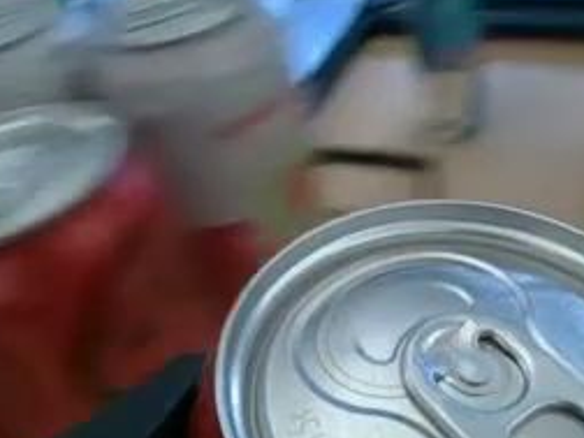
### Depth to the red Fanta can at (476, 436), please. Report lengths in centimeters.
It's 7.1 centimeters away.

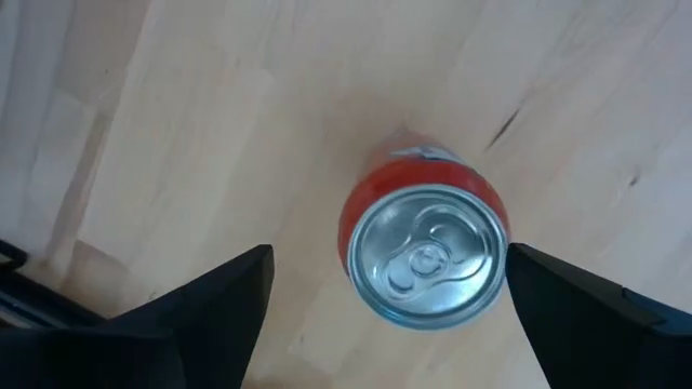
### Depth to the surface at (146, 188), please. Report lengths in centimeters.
It's 25.0 centimeters away.

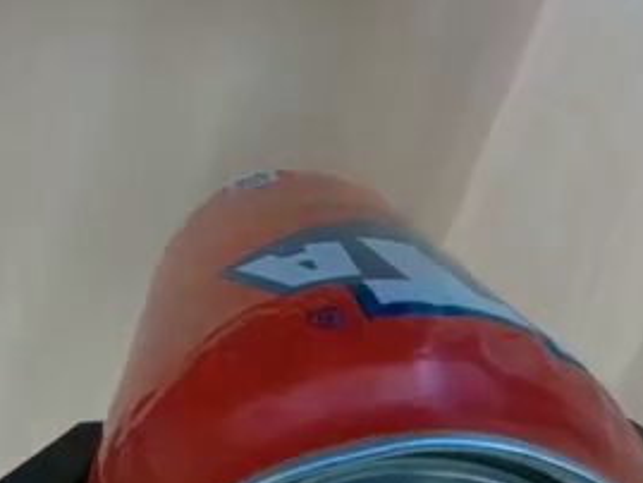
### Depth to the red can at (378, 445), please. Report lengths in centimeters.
It's 6.5 centimeters away.

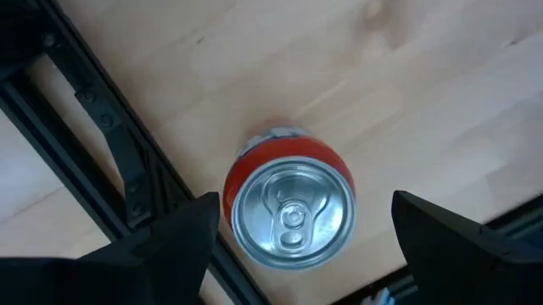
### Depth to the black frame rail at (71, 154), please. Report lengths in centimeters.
It's 20.8 centimeters away.

